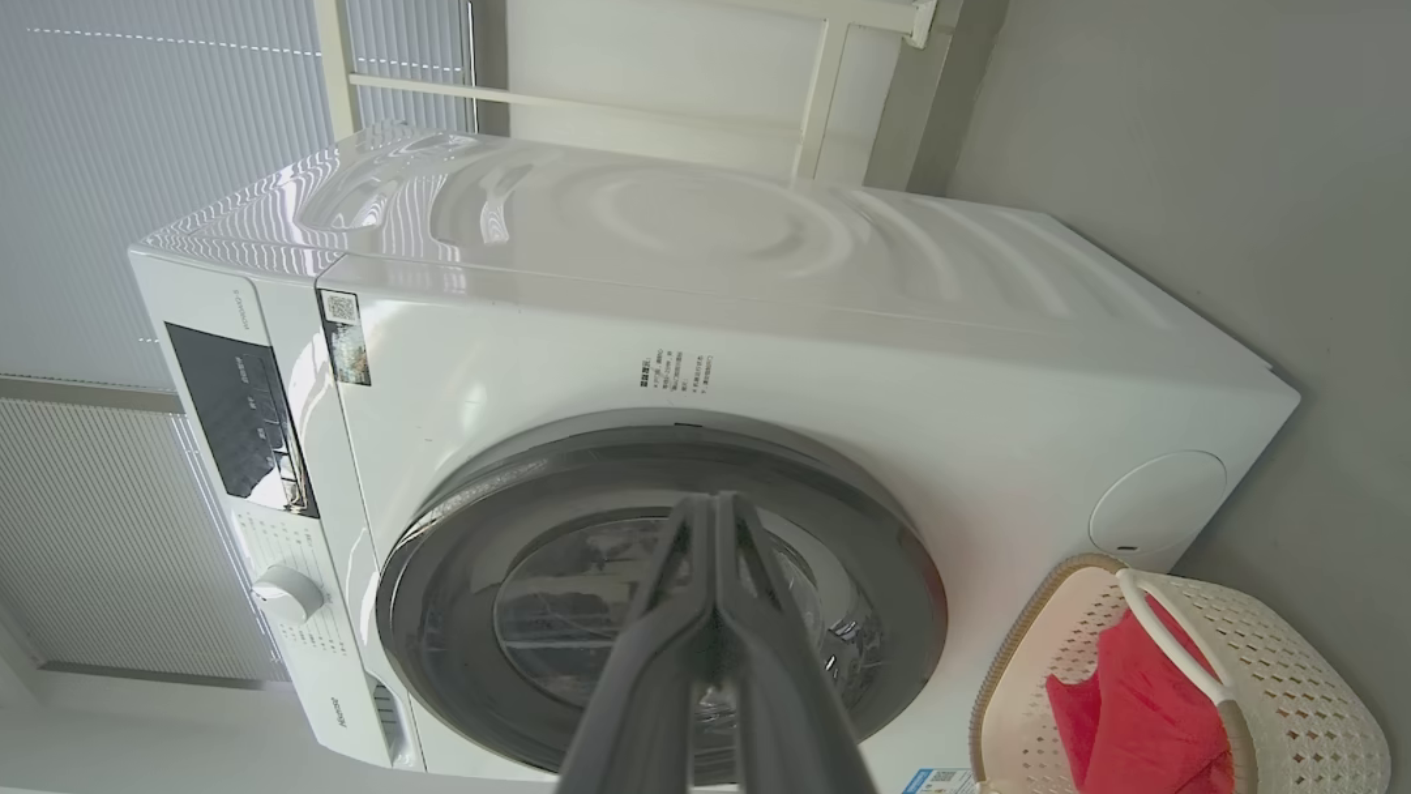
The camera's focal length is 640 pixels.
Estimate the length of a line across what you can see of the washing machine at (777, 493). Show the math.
Real span ≈ 77.0 cm
Opposite edges: (189, 420), (1187, 545)
Apparent span = √((1187 - 189)² + (545 - 420)²) = 1006 px
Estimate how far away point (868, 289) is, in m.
0.50
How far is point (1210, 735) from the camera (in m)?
0.40
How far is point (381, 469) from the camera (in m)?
0.47
